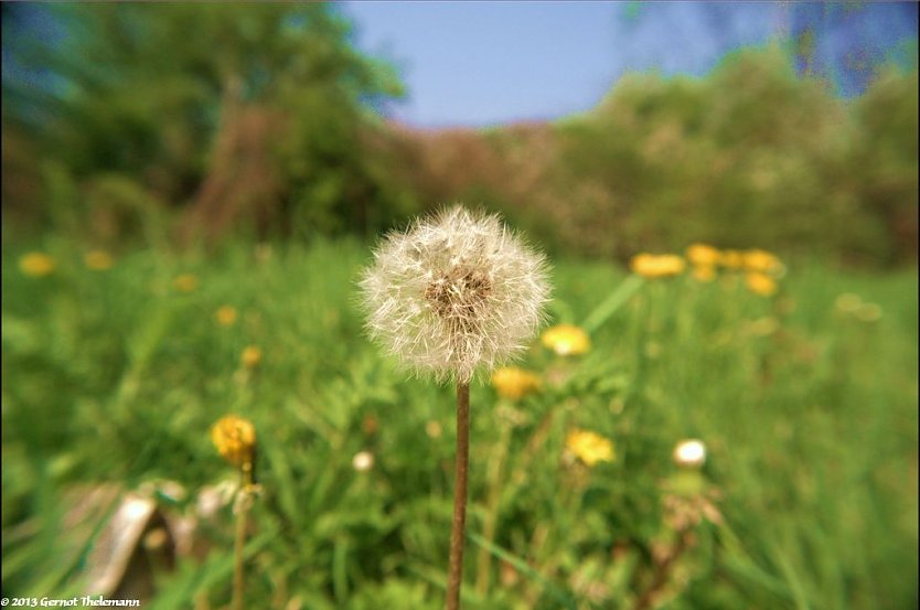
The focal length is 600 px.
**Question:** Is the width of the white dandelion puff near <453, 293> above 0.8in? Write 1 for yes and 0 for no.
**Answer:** 1

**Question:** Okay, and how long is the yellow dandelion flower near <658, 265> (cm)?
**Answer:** roughly 4cm

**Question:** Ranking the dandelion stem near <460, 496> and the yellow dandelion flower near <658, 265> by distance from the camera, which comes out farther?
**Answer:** the yellow dandelion flower

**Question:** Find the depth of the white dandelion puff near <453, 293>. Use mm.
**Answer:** roughly 148mm

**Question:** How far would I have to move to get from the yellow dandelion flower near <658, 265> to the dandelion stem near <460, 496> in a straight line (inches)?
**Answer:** roughly 12in

